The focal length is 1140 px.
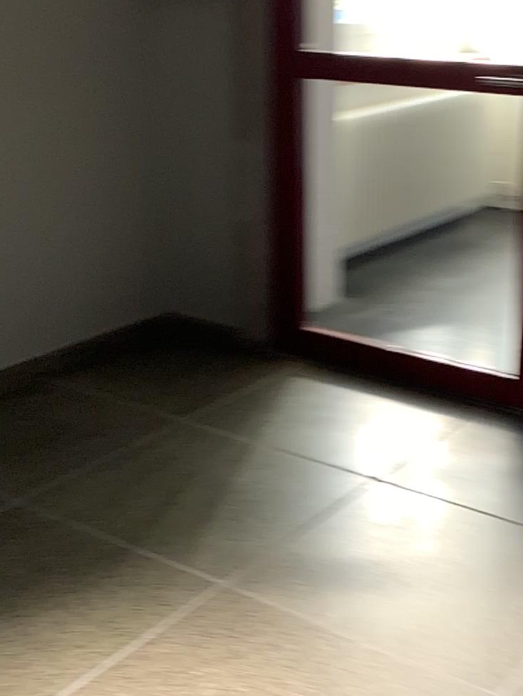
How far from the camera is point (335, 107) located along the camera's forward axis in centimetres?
445

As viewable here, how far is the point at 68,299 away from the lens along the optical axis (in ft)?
13.5

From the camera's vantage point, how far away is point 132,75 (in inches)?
162

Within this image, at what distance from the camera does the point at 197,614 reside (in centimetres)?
259

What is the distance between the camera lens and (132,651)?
2.46 meters

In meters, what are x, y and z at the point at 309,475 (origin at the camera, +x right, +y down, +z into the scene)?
(0.14, 0.36, 3.25)

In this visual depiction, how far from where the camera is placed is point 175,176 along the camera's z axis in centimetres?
428

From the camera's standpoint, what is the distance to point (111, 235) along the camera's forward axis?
166 inches

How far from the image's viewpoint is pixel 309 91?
4129 mm

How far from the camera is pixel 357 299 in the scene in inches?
193

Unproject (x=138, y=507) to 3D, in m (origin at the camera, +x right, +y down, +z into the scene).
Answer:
(-0.33, 0.43, 3.08)

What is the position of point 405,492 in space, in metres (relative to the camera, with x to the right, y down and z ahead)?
(0.40, 0.40, 3.15)
